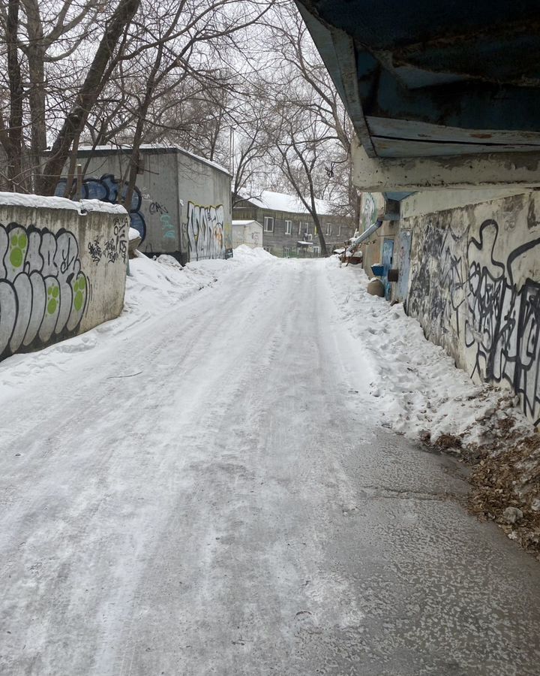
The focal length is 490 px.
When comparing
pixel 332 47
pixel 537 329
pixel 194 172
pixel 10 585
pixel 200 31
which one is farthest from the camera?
pixel 194 172

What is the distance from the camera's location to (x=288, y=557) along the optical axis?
3107 mm

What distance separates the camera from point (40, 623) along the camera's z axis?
2.53 m

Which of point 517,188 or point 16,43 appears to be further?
point 16,43

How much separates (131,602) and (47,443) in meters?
2.20

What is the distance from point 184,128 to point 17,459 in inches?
432

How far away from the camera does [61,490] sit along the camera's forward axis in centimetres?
370

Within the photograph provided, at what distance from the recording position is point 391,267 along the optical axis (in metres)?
12.4

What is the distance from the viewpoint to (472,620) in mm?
2674

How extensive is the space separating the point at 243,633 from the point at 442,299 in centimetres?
607

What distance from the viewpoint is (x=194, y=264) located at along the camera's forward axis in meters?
17.5

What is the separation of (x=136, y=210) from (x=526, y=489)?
50.5 ft

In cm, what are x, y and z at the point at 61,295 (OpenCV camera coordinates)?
(-321, -65, 748)

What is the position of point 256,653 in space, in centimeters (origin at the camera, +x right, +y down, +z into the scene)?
(-7, 157, 243)

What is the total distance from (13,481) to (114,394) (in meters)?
1.93

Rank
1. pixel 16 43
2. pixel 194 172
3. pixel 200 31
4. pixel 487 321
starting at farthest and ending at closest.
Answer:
1. pixel 194 172
2. pixel 200 31
3. pixel 16 43
4. pixel 487 321

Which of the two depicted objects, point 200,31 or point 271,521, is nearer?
point 271,521

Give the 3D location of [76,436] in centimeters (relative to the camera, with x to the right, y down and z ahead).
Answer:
(-182, 92, 458)

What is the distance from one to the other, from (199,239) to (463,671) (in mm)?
18086

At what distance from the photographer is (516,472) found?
400 cm

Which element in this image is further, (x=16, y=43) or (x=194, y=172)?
(x=194, y=172)

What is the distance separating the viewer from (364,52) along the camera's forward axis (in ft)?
7.46

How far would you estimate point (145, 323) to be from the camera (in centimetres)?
959
